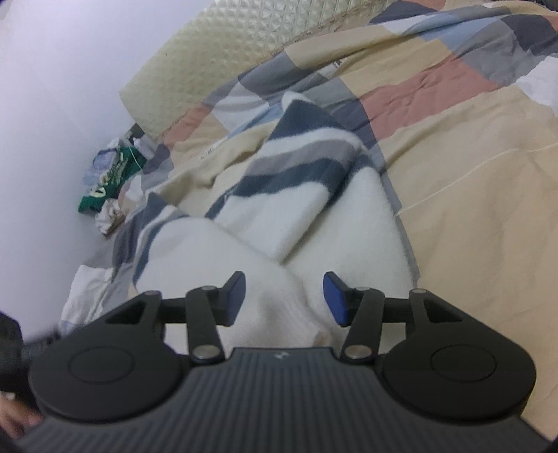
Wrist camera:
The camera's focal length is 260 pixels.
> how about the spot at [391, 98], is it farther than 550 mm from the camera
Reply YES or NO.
NO
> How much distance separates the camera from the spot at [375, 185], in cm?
Looks like 23.5 cm.
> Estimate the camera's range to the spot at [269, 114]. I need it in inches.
25.1 in, roughly.
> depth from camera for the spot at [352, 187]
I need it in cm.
Somewhere near 25.2 cm.
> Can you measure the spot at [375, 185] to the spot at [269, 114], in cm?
That's roughly 48.2 cm.
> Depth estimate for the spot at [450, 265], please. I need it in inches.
About 6.3 in.
